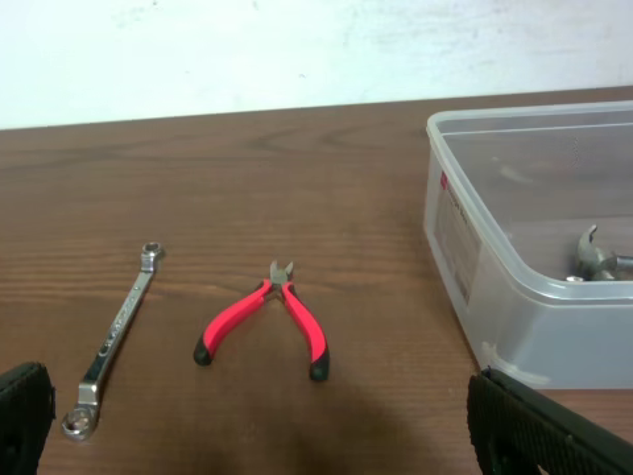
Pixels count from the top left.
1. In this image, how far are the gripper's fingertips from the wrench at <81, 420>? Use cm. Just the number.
20.6
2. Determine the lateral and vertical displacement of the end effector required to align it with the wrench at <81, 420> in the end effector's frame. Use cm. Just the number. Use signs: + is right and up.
-10.7, -13.8
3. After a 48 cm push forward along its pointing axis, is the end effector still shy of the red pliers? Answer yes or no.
no
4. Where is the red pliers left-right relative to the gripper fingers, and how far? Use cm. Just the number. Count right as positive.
+1.3
